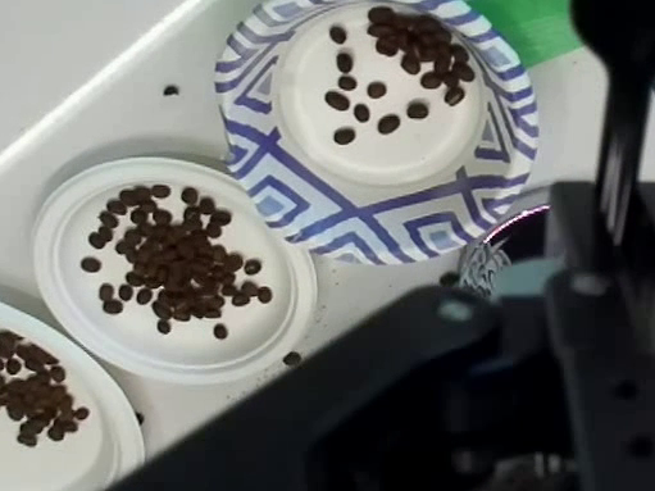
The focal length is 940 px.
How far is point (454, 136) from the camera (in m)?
0.46
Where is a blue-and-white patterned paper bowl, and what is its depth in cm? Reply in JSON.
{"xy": [382, 200], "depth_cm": 47.2}
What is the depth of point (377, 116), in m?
0.46
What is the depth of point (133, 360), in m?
0.53
